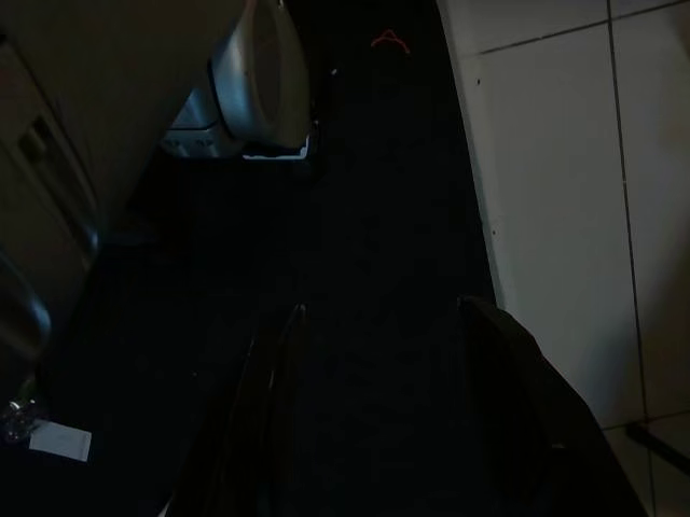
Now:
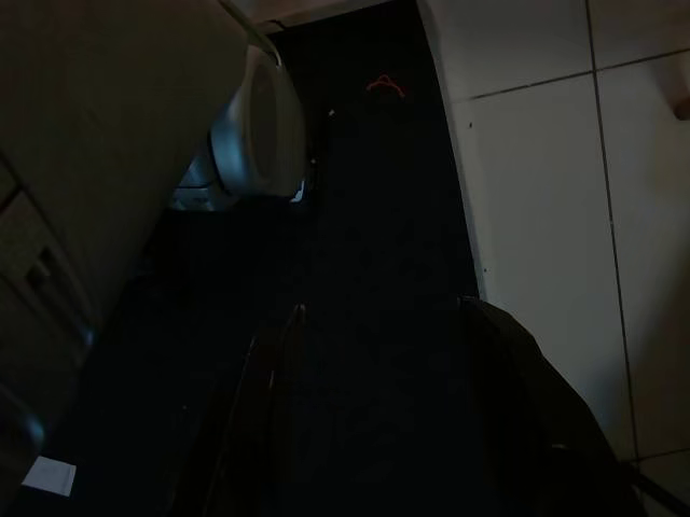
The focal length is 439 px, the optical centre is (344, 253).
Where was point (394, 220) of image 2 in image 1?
[400, 182]
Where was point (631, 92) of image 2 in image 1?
[648, 42]
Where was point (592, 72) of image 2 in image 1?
[607, 22]
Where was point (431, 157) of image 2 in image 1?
[439, 116]
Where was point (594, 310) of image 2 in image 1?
[605, 272]
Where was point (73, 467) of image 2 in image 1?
[89, 434]
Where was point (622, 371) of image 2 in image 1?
[633, 332]
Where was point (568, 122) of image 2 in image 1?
[581, 76]
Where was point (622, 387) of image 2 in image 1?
[632, 348]
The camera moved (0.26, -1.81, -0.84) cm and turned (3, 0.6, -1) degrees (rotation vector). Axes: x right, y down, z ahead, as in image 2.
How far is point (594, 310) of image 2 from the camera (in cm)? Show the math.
Match in image 1: (605, 272)
Lens distortion: small
Corrected for the turn = (605, 272) rotated by (-3, -0.6, 1) degrees = (599, 299)
Shift in y = 299 − 310 = -11 px
Pixels from centre = 299 − 253 = 46 px
Depth = (focal length × move down − pixels from centre × move ahead) / shift = (439 × (-1.81) − 46 × (-0.84)) / (-11) = (-794.59 − (-38.64)) / (-11) = -755.95 / (-11) = 68.7 cm
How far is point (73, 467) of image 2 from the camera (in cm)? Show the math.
Match in image 1: (89, 434)
Lens distortion: small
Corrected for the turn = (89, 434) rotated by (-3, -0.6, 1) degrees = (73, 458)
Shift in y = 458 − 467 = -9 px, too small to triangulate
Estimated depth ≈ 68.1 cm
